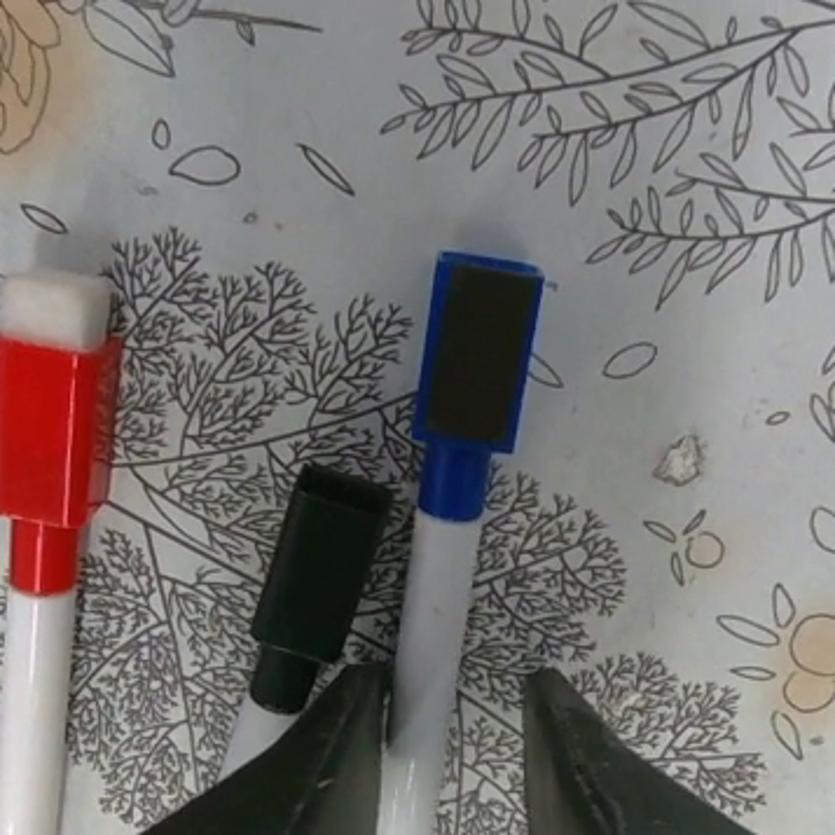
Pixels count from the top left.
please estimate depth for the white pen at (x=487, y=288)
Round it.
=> Around 12 cm
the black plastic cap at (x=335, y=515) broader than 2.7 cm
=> No
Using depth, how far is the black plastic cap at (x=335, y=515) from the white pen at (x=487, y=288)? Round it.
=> Around 3 cm
